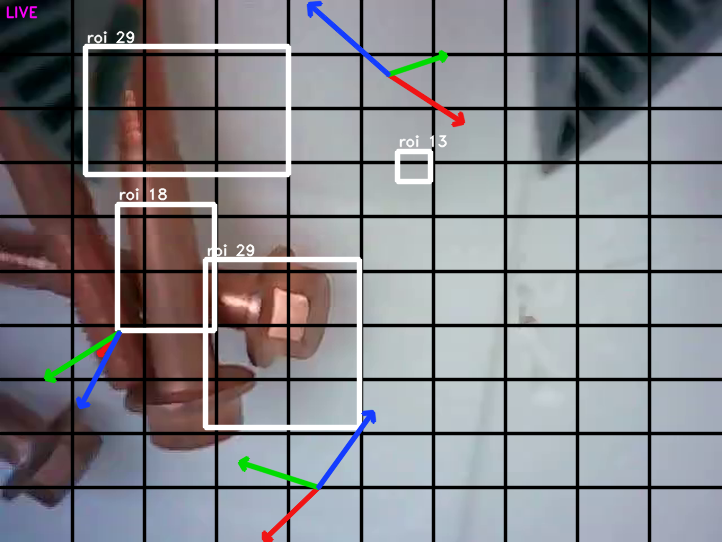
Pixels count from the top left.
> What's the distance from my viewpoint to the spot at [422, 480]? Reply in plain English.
I'd estimate 0.165 metres.
